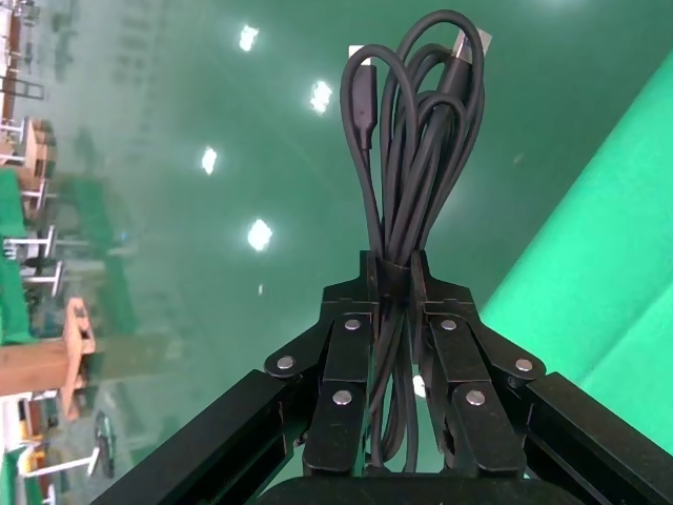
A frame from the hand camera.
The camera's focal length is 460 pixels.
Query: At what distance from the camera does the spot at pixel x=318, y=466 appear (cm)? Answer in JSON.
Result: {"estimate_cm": 7.8}
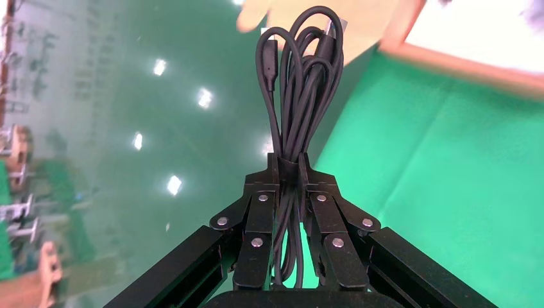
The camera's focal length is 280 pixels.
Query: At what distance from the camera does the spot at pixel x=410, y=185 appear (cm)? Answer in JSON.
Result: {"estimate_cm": 31.6}
